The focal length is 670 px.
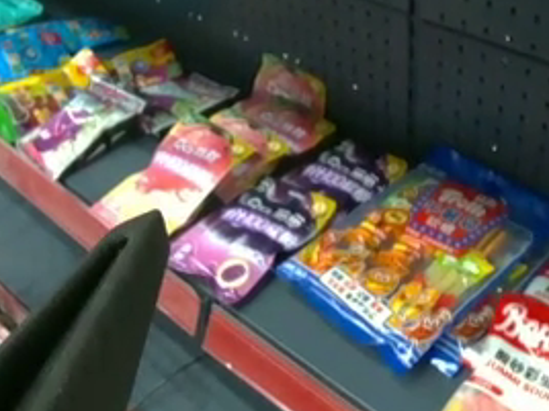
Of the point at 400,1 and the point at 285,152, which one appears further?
the point at 285,152

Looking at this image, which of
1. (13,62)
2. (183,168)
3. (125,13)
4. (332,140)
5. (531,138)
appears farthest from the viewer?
(125,13)

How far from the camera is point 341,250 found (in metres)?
0.605

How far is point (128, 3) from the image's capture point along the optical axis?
1.070m

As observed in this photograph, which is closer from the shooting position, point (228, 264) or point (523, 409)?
point (523, 409)

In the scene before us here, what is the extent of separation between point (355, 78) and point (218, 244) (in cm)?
26.1

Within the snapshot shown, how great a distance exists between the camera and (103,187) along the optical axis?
2.584 ft

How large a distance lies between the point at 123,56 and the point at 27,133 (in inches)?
7.91

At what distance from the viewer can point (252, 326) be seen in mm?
593

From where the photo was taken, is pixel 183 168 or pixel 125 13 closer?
pixel 183 168

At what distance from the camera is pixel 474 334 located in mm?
537

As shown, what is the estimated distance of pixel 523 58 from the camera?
1.939ft

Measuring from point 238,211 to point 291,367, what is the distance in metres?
0.196

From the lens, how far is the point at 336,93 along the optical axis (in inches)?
32.08

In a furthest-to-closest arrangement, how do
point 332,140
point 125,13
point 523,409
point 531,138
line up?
point 125,13 → point 332,140 → point 531,138 → point 523,409

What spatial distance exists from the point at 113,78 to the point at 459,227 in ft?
1.795

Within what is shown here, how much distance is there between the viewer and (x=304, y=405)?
21.48 inches

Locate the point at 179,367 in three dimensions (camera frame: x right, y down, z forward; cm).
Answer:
(-14.4, 25.2, 105.7)

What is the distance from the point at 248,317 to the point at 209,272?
0.207 feet

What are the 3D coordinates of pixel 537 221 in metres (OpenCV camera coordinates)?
(0.248, 0.015, 0.611)

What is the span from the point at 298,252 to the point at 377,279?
8.3 centimetres

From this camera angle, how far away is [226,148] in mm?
742

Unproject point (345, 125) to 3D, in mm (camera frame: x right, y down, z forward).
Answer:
(88, -96, 830)
